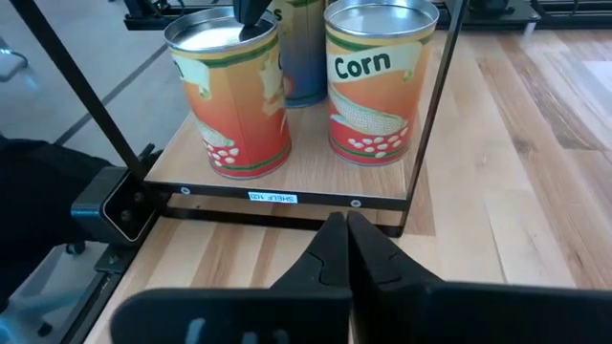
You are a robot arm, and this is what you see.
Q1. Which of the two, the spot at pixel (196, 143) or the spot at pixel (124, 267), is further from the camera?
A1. The spot at pixel (196, 143) is the more distant one.

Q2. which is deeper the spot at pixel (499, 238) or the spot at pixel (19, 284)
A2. The spot at pixel (19, 284) is further.

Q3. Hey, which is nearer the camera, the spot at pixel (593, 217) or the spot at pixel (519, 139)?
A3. The spot at pixel (593, 217), it seems.

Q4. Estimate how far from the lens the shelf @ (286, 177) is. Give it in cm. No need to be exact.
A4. The depth is 23 centimeters.

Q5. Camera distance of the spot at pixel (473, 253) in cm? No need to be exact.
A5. Its depth is about 23 centimeters.

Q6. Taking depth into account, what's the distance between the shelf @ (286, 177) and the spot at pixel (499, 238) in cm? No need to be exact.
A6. ~17 centimeters

